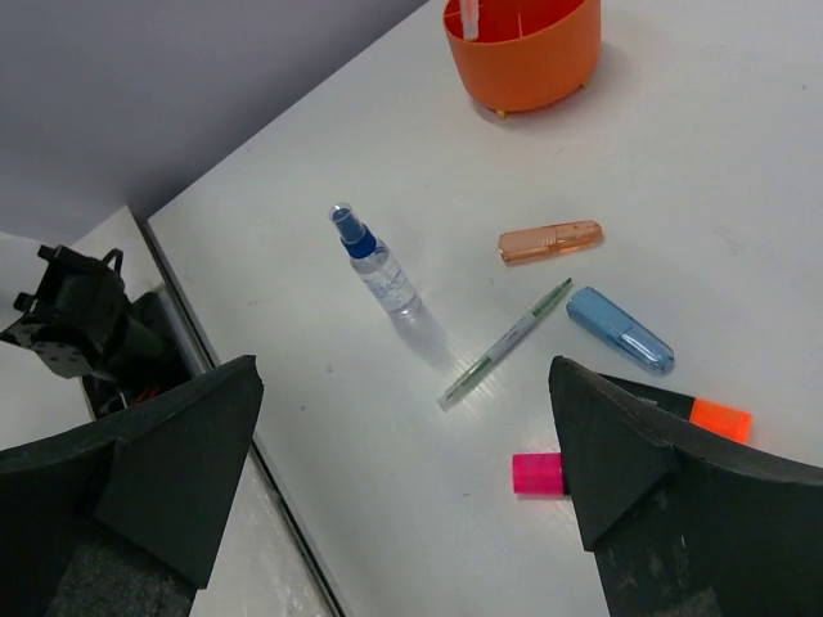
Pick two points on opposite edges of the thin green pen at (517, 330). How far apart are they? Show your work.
Actual size ≈ 14.5 cm
Endpoints: (441, 407), (570, 278)
Size in the image = √((570 - 441)² + (407 - 278)²) = 182 px
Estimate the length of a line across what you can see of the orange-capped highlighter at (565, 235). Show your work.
Actual size ≈ 8.4 cm
Endpoints: (500, 250), (601, 228)
Size in the image = √((601 - 500)² + (250 - 228)²) = 103 px
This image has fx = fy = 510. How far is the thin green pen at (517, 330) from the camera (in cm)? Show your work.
Depth = focal length · actual size / size in the image = 510 · 14.5 / 182 = 40.6 cm
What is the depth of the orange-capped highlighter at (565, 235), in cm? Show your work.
Depth = focal length · actual size / size in the image = 510 · 8.4 / 103 = 41.6 cm
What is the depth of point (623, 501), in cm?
9.4
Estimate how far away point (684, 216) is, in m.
0.40
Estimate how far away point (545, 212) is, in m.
0.45
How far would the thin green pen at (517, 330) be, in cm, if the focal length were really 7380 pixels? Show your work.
Depth = focal length · actual size / size in the image = 7380 · 14.5 / 182 = 588.0 cm
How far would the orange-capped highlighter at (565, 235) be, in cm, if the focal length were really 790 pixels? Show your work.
Depth = focal length · actual size / size in the image = 790 · 8.4 / 103 = 64.4 cm
